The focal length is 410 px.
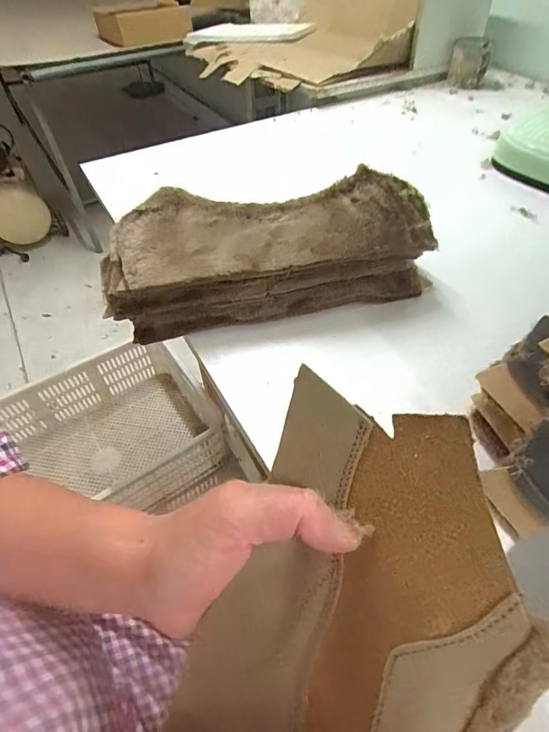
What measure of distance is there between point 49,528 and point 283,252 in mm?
327

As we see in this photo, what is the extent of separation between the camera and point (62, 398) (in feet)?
3.830

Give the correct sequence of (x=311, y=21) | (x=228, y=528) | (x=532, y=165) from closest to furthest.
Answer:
1. (x=228, y=528)
2. (x=532, y=165)
3. (x=311, y=21)

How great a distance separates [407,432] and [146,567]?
12.8cm

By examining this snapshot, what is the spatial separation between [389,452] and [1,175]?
1.907 meters

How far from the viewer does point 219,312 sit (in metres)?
0.459

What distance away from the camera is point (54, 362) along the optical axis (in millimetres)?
1425

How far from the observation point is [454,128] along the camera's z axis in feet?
2.552

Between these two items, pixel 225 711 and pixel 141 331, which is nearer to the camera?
pixel 225 711

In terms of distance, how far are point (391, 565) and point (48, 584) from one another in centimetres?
18.3

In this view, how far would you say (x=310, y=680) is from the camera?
175mm

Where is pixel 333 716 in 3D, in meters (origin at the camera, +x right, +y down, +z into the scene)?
(0.024, 0.144, 0.167)

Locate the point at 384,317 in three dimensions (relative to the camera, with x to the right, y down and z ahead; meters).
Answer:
(0.128, -0.056, 0.477)

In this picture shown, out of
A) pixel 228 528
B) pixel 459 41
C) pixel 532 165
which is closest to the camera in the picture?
pixel 228 528

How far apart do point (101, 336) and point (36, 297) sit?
39.0cm

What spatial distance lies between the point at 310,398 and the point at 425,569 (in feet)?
0.277

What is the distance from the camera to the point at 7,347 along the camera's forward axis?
60.66 inches

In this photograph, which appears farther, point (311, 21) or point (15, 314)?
point (15, 314)

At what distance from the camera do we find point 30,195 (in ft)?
5.186

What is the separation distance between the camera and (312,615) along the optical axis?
0.181 meters

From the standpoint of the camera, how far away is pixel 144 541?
196 millimetres

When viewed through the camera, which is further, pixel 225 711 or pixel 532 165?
pixel 532 165

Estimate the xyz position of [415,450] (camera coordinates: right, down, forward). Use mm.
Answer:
(62, 37, 178)
